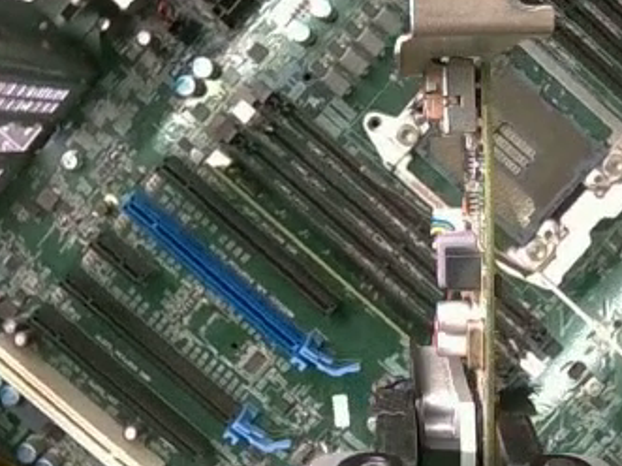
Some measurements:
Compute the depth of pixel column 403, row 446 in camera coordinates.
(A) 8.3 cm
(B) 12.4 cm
B
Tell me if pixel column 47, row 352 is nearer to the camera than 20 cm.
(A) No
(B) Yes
A
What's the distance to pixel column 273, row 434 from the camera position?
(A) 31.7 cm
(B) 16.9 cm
A
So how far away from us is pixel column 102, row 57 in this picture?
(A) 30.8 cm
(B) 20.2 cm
A
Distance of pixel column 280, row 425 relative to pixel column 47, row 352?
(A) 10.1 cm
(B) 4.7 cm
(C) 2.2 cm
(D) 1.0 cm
A
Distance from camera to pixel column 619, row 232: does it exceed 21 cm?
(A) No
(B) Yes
B
